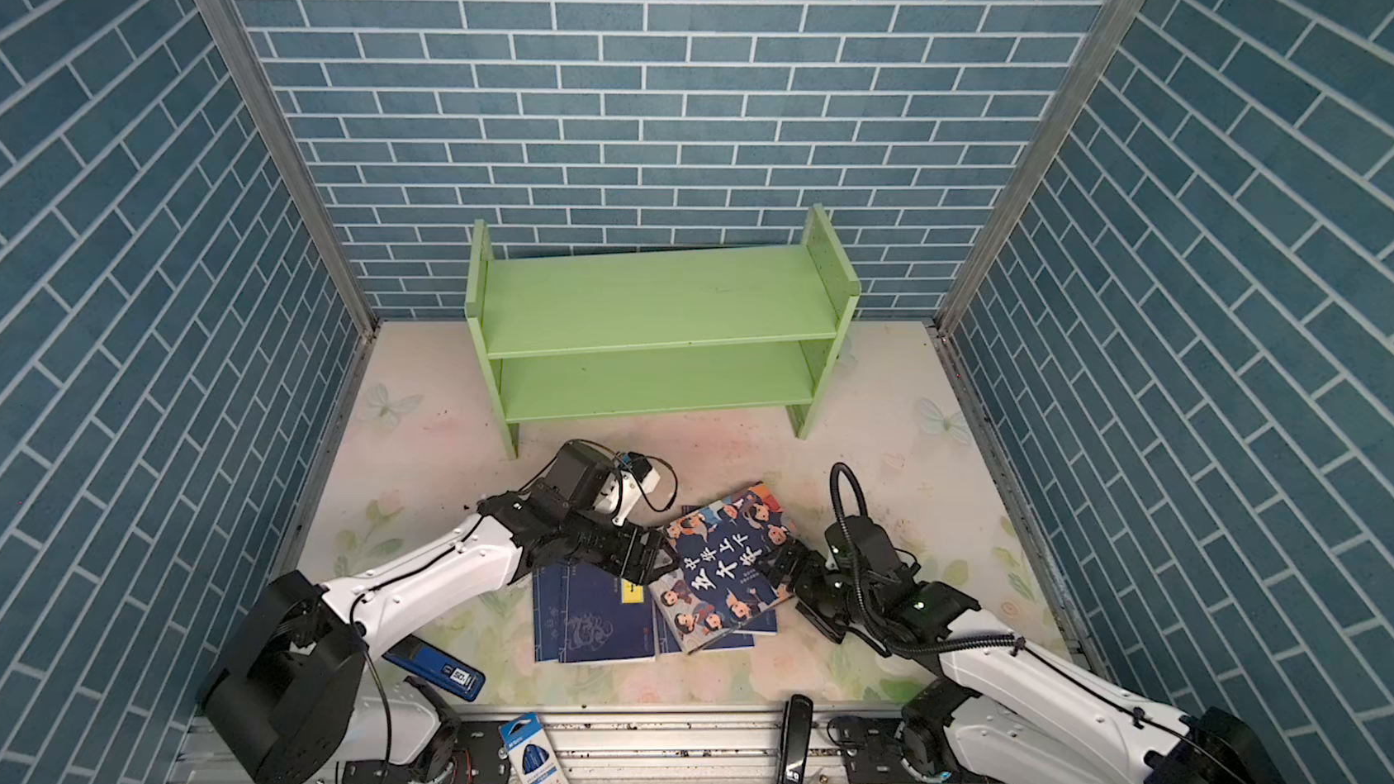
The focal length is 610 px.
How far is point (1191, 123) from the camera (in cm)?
73.2
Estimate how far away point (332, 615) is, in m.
0.45
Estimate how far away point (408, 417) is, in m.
1.10
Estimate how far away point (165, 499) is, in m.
0.74
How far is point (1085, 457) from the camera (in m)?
0.90
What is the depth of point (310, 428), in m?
1.08
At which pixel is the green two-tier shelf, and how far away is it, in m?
(575, 337), 0.829 m
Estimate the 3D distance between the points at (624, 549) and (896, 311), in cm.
85.9
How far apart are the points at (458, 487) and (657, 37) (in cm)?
75.5
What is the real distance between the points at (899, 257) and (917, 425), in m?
0.32
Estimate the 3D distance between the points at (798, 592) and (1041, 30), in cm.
85.1
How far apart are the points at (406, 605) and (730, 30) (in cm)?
82.6
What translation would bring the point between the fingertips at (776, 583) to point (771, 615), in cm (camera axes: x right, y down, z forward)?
-1.1, 3.9, -1.8
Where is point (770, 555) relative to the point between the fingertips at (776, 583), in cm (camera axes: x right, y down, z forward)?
-1.8, -5.1, -3.7
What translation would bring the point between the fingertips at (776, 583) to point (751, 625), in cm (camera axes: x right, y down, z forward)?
-4.3, 4.5, -3.6
